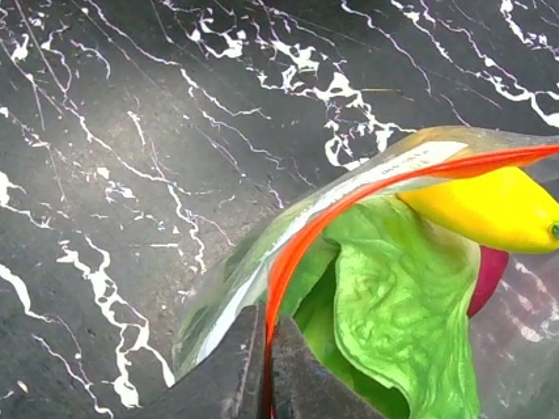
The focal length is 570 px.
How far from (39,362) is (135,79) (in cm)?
20.4

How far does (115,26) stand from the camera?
0.421 meters

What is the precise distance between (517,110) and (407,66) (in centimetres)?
9.1

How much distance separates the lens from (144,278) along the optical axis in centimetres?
36.9

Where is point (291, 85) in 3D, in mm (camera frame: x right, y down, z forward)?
(9, -90, 423)

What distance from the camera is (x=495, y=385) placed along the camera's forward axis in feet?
1.229

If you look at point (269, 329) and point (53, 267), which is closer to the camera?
point (269, 329)

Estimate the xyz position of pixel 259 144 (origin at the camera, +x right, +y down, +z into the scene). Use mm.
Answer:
(-14, -45, 407)

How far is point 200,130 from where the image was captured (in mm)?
405

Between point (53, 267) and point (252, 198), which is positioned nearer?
point (53, 267)

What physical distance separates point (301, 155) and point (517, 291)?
0.592 feet

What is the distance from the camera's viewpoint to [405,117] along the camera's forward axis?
0.427 meters

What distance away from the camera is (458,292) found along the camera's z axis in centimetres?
19.6

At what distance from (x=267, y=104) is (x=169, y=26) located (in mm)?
94

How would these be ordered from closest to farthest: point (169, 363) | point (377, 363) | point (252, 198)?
1. point (377, 363)
2. point (169, 363)
3. point (252, 198)

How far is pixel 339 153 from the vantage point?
0.412 m

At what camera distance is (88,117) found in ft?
1.305
